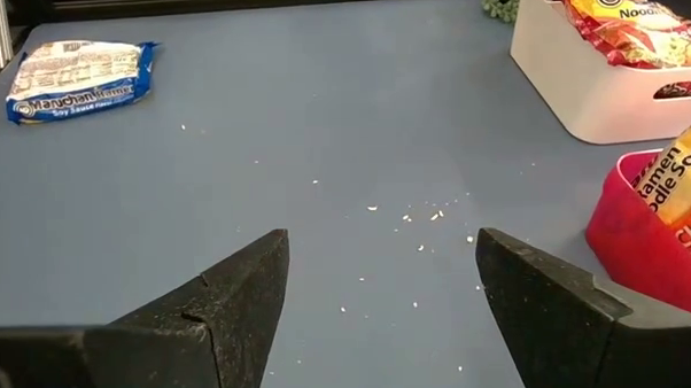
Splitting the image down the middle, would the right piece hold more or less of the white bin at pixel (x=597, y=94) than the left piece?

more

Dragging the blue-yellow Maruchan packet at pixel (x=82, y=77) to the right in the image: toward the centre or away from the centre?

toward the centre

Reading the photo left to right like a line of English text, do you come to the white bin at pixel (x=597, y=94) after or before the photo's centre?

after

